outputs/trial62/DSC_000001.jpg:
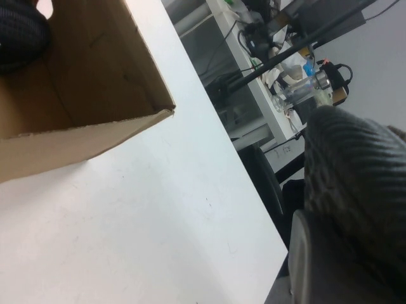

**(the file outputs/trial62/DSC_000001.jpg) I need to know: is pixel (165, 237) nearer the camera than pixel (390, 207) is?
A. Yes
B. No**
B. No

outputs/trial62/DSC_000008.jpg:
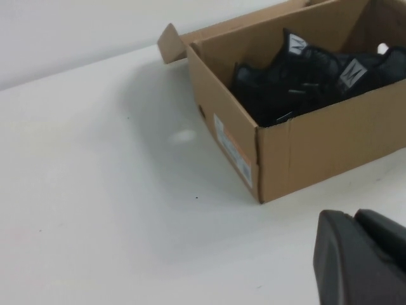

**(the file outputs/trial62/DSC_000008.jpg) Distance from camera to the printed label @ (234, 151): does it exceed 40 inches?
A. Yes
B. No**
B. No

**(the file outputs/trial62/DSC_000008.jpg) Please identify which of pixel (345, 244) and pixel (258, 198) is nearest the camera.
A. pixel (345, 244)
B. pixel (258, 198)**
A. pixel (345, 244)

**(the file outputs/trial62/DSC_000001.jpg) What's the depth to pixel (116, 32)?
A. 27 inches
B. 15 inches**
B. 15 inches

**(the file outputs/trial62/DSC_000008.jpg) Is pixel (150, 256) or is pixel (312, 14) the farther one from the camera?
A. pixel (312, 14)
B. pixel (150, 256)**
A. pixel (312, 14)

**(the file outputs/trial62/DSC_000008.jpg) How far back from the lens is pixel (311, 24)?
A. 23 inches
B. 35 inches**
A. 23 inches

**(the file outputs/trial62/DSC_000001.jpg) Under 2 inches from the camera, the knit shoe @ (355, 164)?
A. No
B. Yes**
A. No

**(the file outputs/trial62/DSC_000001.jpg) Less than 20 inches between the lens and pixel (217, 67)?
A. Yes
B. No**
B. No

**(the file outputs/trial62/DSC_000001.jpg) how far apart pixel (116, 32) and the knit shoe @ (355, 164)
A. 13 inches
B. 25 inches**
A. 13 inches

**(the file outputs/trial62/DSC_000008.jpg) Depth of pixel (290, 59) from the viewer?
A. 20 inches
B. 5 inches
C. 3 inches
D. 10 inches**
A. 20 inches

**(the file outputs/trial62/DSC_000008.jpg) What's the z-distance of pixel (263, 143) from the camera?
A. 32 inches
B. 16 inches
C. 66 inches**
B. 16 inches

